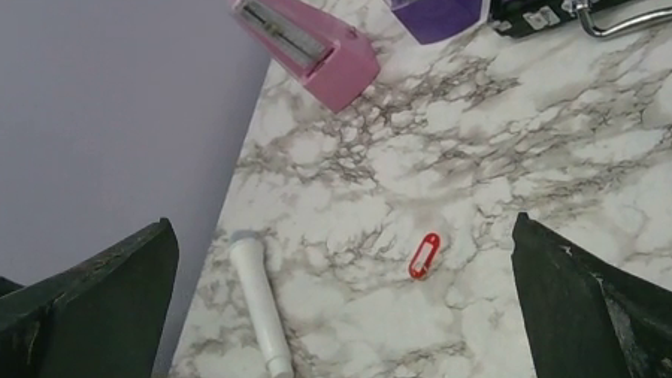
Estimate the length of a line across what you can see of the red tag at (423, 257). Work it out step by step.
Actual size ≈ 5.1 cm
Edge pixels: (413, 279), (435, 233)
Size in the image = √((435 - 413)² + (279 - 233)²) = 51 px
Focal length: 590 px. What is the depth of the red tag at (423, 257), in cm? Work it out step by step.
Distance from the camera = focal length × actual size / size in the image = 590 × 5.1 / 51 = 59.0 cm
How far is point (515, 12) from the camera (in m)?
0.58
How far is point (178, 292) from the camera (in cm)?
93.7
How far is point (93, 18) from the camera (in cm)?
90.0
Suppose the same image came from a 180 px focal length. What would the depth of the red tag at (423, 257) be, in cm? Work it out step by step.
Distance from the camera = focal length × actual size / size in the image = 180 × 5.1 / 51 = 18.0 cm
